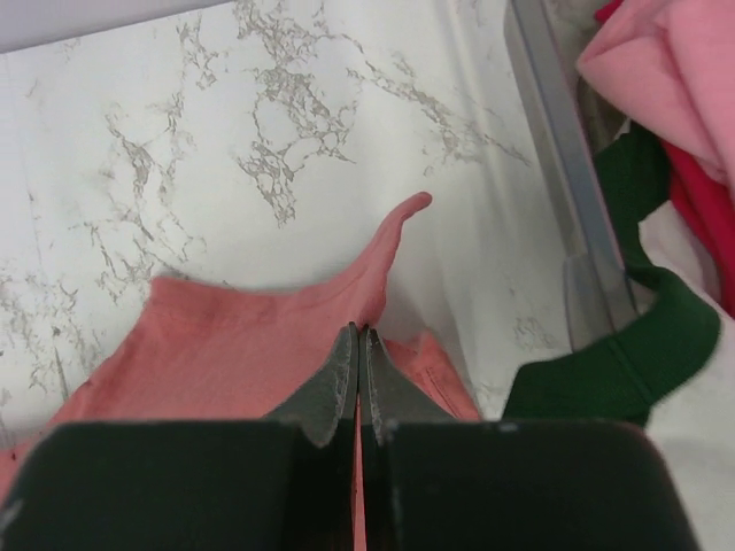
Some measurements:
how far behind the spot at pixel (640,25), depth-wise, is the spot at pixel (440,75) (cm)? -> 4.8
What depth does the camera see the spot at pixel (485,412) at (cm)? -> 25.1
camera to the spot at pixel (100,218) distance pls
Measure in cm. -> 26.7
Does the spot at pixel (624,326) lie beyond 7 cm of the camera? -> Yes
